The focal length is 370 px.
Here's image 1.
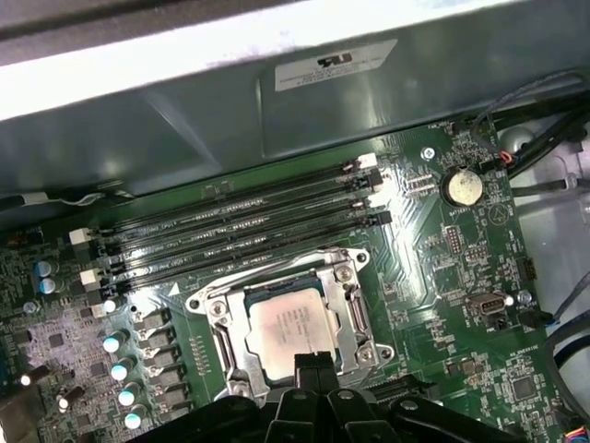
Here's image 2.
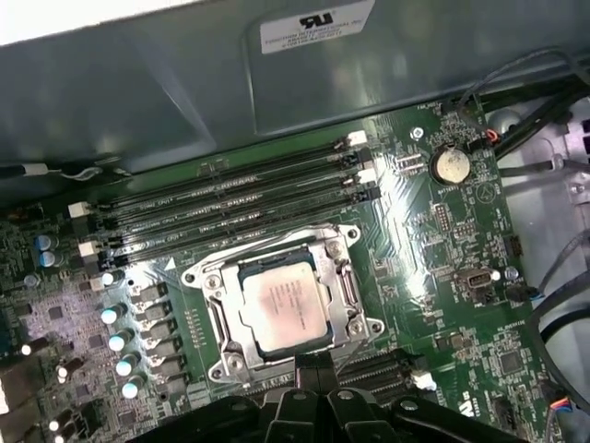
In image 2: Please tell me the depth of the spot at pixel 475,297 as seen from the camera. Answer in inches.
8.5 inches.
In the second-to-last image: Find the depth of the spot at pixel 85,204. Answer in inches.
7.0 inches.
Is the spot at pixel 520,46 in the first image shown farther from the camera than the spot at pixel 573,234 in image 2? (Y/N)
N.
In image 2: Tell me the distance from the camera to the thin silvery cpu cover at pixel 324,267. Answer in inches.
7.9 inches.
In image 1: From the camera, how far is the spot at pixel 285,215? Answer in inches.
7.8 inches.
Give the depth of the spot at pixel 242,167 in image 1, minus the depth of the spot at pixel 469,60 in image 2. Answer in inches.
1.3 inches.
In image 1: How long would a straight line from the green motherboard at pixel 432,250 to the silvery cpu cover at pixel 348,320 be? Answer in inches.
2.5 inches.
